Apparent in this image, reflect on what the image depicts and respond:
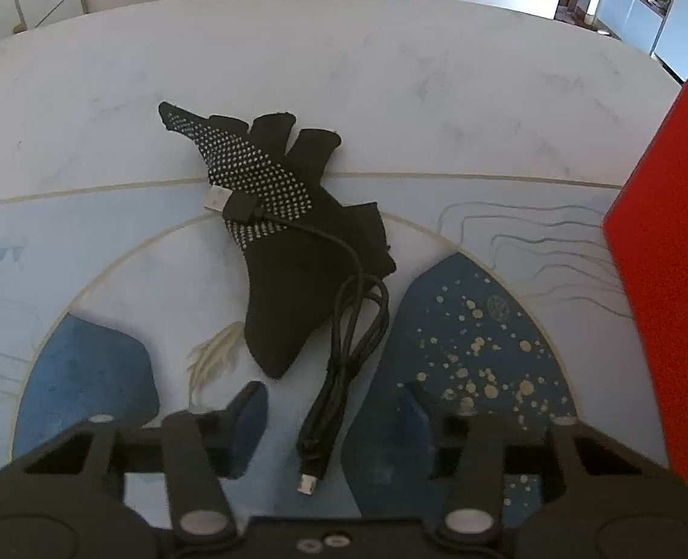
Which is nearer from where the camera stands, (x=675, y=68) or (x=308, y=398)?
(x=308, y=398)

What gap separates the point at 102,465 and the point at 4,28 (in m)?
0.959

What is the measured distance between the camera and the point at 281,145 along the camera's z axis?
0.254 meters

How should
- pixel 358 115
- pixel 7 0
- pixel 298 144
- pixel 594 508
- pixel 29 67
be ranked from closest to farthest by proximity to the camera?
pixel 594 508, pixel 298 144, pixel 358 115, pixel 29 67, pixel 7 0

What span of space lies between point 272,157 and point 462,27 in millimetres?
289

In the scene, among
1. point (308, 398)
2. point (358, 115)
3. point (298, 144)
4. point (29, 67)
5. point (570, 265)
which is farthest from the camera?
point (29, 67)

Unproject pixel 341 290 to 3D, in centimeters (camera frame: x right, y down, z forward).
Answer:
(-0.1, 0.5, 19.2)

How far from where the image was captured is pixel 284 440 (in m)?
0.167

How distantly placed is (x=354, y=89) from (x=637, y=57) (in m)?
0.382

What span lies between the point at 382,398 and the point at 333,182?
125mm

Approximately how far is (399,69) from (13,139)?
0.311 m

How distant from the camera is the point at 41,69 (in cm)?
33.3

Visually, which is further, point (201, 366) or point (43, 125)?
point (43, 125)

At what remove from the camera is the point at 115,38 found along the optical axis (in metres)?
0.358

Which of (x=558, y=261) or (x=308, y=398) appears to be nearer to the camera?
(x=308, y=398)

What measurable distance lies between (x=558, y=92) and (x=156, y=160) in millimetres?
315

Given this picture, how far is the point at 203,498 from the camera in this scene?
0.064 m

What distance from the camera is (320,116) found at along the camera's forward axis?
0.281 m

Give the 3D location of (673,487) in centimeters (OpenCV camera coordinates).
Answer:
(5.8, 3.6, 5.7)

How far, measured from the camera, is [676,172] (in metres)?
0.163

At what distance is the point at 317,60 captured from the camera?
32.4 centimetres

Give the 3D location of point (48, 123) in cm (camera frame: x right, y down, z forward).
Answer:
(-23.0, -12.3, 28.1)

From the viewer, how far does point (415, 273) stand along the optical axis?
0.214 m
